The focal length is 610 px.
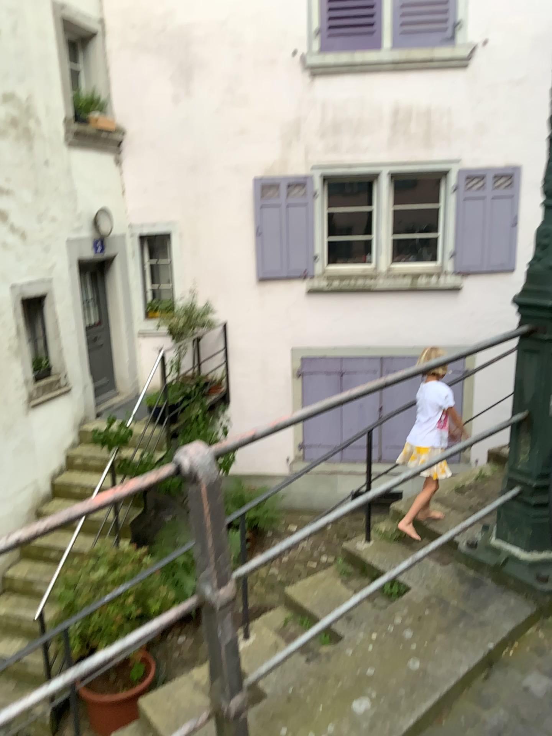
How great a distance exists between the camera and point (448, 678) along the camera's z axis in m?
1.88

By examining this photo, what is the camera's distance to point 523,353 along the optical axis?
213cm

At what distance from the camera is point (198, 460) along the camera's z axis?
49.8 inches

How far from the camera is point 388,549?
4289 millimetres

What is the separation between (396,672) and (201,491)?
3.58 ft

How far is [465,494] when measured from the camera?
4590 millimetres

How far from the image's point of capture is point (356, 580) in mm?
4047

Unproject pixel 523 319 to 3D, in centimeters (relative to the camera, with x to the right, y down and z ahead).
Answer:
(85, -16, 211)

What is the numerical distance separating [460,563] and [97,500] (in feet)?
5.42

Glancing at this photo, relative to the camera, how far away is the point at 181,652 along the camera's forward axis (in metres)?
3.88

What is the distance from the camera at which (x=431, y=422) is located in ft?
13.6

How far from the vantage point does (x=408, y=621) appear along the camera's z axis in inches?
84.0

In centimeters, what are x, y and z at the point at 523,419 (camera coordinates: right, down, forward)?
(88, 19, 219)

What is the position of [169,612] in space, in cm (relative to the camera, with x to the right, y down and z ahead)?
(-27, 61, 151)

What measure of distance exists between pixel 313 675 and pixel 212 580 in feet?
2.75
